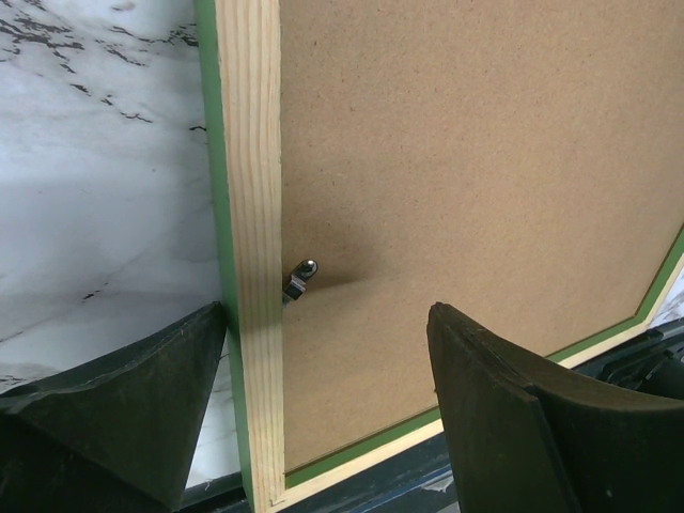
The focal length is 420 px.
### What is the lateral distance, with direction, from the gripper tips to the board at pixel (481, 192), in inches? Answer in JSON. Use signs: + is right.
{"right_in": 2.6}

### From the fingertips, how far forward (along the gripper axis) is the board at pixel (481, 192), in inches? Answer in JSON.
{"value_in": 2.3}

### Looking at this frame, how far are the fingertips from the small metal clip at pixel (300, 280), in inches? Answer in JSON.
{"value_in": 0.6}

